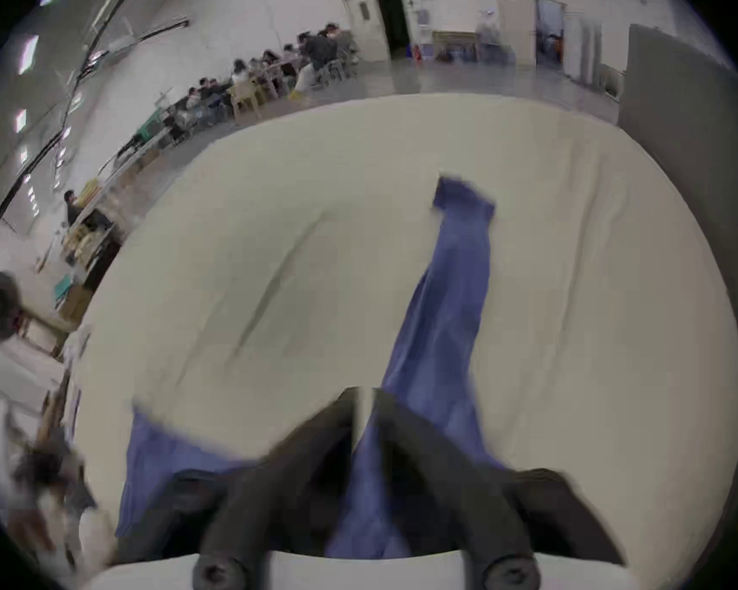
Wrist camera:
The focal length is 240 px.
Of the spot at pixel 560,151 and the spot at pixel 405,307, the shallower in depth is the spot at pixel 405,307.
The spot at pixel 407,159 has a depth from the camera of 0.438 m.
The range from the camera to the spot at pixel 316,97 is 3.153 m.
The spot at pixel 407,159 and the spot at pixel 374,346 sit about 0.380 m from each other.
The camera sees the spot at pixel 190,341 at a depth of 0.310 m.
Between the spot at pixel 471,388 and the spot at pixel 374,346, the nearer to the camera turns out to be the spot at pixel 471,388.
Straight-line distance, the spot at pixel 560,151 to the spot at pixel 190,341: 0.843 m.
